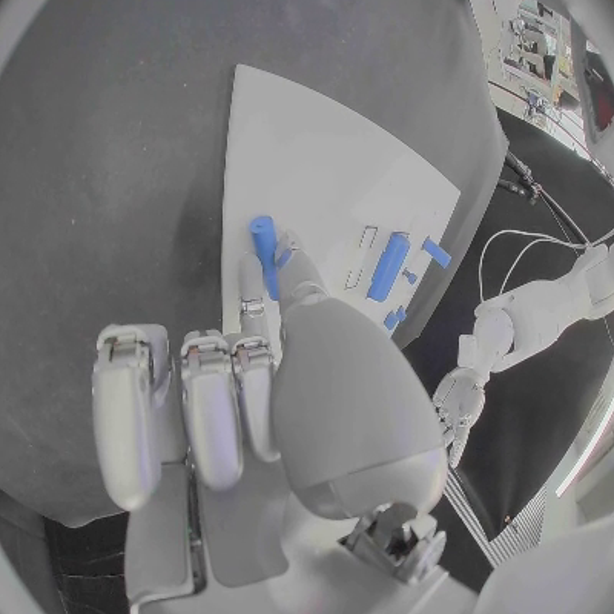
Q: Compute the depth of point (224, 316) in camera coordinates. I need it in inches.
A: 5.6 in
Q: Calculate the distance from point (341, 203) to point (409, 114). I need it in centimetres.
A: 9.8 cm
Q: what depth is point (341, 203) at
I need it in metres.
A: 0.150 m
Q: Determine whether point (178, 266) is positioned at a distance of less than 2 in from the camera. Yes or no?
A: no
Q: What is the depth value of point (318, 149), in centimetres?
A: 11.5 cm
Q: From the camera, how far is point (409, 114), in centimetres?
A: 14.0 cm
